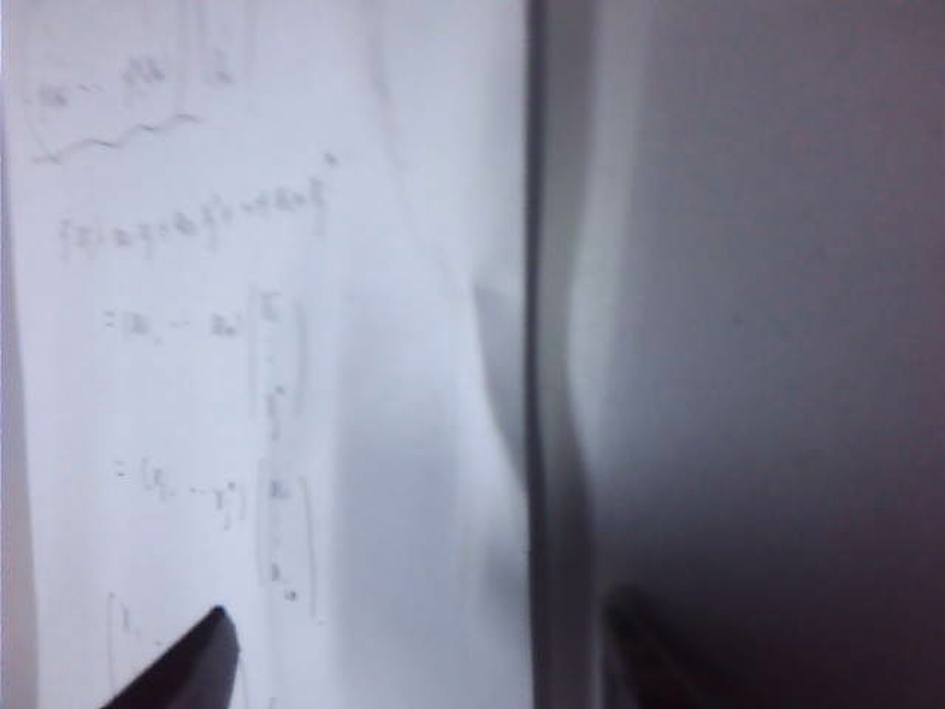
<question>Where does the paper @ 263,240 sit, left or right, with respect to the gripper? Tell me briefly.</question>
<answer>Easy: left.</answer>
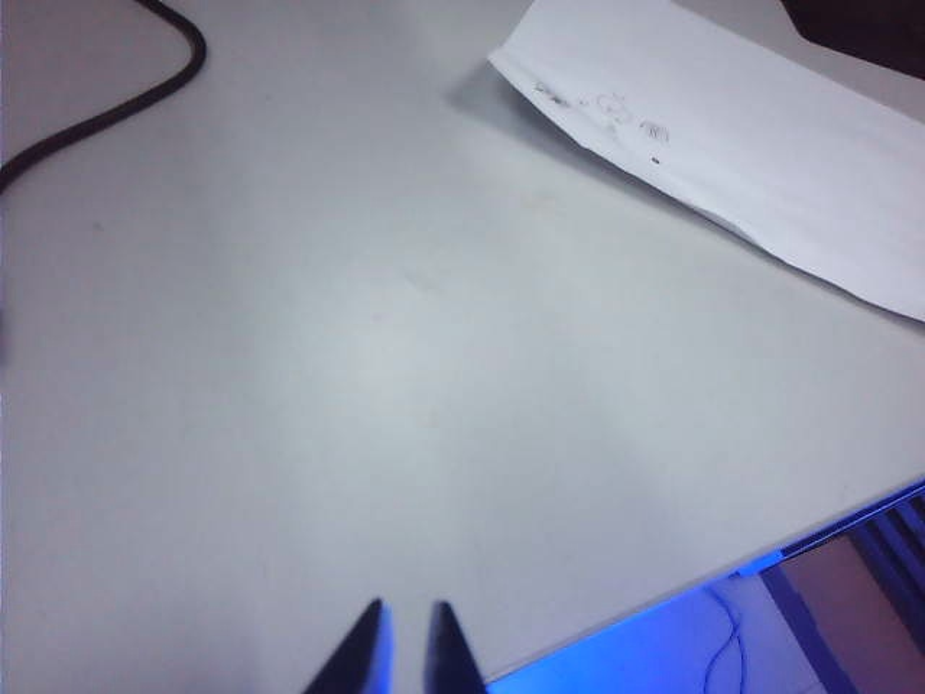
<question>Where does the paper @ 788,158 sit, left or right, with respect to the gripper? Tell me briefly.</question>
<answer>Easy: right.</answer>
